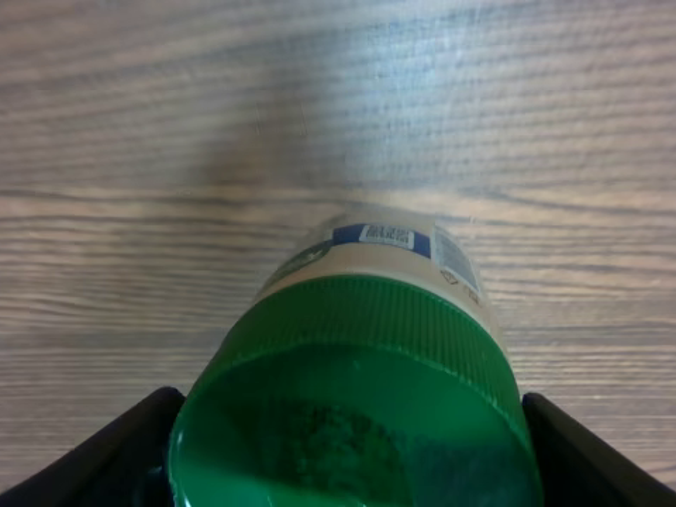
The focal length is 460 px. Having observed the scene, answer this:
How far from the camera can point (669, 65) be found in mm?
206

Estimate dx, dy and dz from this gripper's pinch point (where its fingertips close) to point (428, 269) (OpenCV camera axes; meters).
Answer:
(0.019, -0.031, 0.004)

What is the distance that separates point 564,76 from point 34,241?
259 mm

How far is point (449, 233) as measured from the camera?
0.22m

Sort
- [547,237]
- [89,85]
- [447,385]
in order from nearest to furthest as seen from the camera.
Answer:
[447,385] < [89,85] < [547,237]

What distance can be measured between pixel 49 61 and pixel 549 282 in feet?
0.84

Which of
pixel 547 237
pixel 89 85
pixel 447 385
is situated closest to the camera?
pixel 447 385

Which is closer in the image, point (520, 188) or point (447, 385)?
point (447, 385)

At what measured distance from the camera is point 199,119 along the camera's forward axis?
206 millimetres

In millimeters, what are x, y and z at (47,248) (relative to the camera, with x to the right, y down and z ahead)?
(-139, -2, 220)

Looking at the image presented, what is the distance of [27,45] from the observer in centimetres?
19.6

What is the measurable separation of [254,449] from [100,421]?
21.6cm

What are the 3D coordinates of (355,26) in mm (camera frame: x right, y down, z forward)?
(8, -99, 198)

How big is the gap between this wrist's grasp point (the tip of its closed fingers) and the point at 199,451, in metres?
0.03

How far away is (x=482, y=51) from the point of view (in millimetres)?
202

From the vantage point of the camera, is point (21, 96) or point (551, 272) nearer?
point (21, 96)

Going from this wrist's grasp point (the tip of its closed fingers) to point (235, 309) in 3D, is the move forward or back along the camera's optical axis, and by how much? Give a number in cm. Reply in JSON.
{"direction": "forward", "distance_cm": 13.7}

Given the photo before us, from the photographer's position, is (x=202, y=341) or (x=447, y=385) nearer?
(x=447, y=385)

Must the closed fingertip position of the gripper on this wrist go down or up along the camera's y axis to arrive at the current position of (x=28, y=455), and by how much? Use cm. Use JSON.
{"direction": "down", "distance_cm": 7.7}

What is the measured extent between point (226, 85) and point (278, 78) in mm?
23

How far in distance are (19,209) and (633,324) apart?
0.32 m

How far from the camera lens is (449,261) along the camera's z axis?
117mm

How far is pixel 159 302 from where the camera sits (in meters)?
0.23

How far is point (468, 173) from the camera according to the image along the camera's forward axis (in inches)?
8.54

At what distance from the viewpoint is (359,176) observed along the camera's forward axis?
0.22 meters

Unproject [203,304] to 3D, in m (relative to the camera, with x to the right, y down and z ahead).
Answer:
(-0.067, 0.026, 0.231)

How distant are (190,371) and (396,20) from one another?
0.20 m
